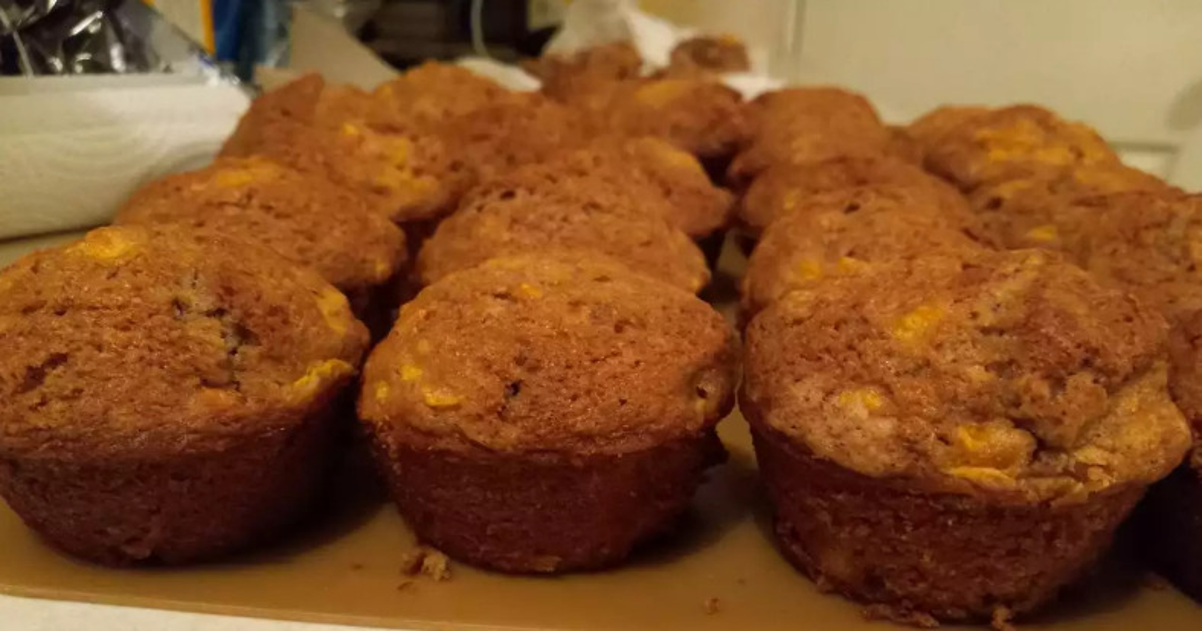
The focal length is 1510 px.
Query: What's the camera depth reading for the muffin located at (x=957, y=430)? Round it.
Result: around 26 cm
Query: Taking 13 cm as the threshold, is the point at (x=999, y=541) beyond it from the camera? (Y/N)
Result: Y
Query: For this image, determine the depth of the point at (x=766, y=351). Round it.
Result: around 29 cm
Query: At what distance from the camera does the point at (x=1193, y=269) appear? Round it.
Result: around 32 cm
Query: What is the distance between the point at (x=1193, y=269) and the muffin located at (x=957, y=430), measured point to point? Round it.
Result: around 9 cm
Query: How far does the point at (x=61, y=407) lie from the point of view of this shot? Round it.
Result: around 27 cm
